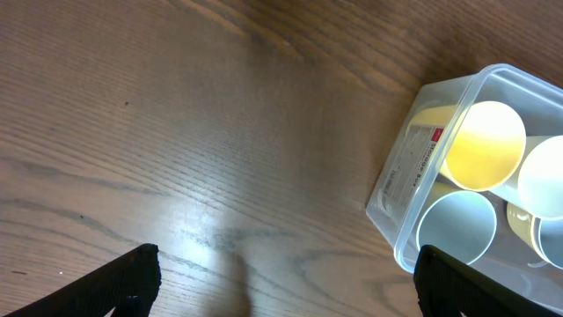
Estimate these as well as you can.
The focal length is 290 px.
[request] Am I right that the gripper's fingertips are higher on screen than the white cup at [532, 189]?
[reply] no
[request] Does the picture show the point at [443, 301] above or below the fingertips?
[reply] below
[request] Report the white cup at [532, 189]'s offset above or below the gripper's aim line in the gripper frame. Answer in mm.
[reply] down: 63 millimetres
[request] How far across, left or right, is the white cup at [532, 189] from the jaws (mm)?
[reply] right: 223 millimetres
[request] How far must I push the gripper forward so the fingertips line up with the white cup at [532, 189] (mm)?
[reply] 145 millimetres
